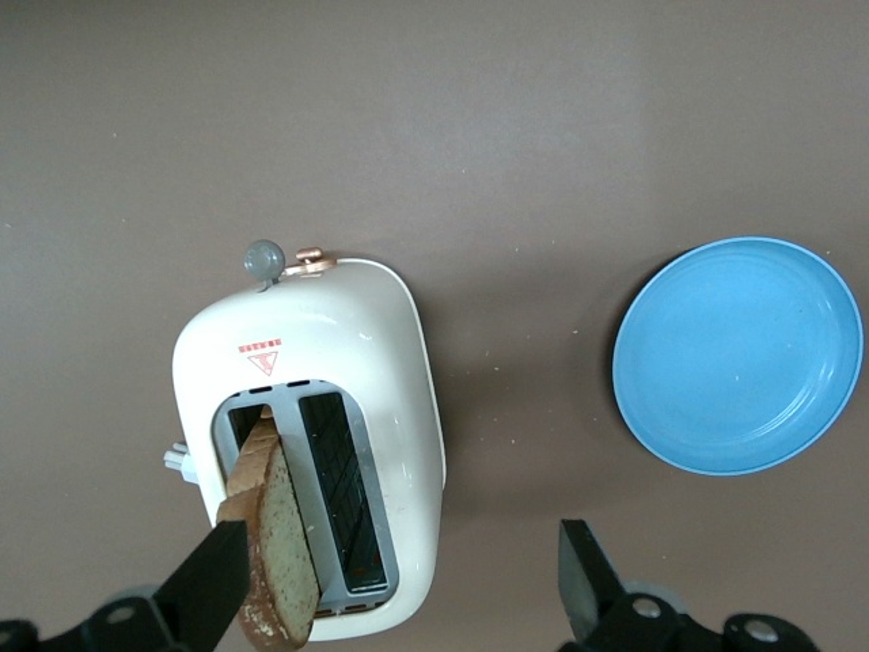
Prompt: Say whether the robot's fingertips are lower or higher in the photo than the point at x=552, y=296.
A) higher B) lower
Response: B

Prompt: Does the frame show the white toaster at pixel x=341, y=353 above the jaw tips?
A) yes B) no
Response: A

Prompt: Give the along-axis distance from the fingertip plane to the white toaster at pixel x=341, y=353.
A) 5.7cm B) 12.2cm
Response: B

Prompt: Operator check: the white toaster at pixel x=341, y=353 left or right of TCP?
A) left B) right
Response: A

